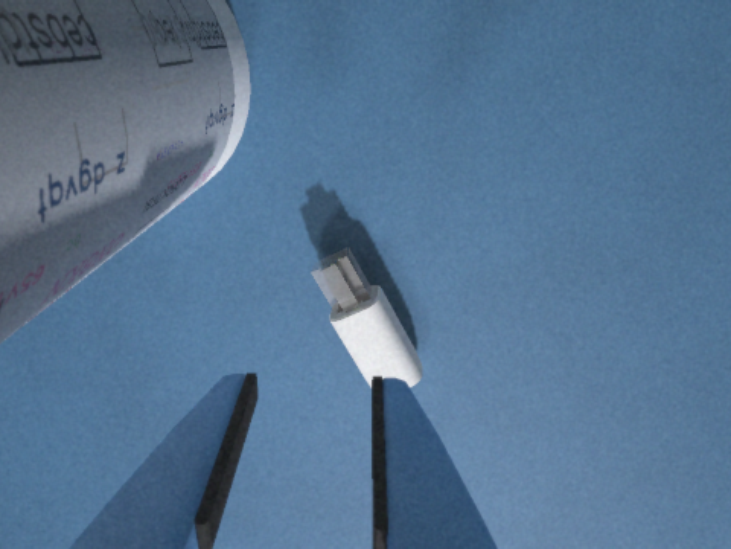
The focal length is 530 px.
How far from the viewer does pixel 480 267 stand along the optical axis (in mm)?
158

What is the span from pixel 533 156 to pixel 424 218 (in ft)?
0.110

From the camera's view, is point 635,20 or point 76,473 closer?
point 635,20

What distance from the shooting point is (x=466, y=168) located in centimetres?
14.6

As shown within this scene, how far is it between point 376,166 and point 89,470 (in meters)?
0.161

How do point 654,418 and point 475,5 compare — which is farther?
point 654,418

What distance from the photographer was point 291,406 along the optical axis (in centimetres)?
18.4

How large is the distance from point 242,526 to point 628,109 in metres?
0.197

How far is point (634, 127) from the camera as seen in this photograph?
139 mm

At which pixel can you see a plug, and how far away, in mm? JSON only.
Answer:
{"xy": [366, 321], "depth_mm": 152}

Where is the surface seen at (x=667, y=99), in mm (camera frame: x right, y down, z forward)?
(76, -44, 136)

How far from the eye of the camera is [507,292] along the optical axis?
0.528ft

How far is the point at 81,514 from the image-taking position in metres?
0.213

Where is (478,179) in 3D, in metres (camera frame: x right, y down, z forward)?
(0.031, -0.026, 0.147)

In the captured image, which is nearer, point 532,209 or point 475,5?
point 475,5

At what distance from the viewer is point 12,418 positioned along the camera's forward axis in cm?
19.4

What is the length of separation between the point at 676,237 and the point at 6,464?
0.812 ft

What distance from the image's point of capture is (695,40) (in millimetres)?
130
